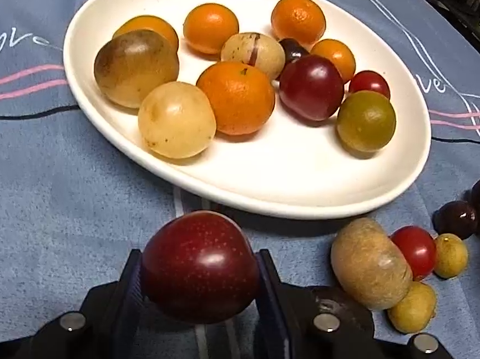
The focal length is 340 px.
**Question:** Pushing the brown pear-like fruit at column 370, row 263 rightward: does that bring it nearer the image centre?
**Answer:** No

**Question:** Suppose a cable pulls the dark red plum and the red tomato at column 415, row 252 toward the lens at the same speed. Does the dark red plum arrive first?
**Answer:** Yes

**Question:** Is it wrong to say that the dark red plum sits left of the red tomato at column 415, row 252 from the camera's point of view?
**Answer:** No

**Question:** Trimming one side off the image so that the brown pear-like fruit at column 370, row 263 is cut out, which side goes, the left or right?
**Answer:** Right

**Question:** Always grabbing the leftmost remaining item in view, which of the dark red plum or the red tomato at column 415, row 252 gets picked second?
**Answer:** The red tomato

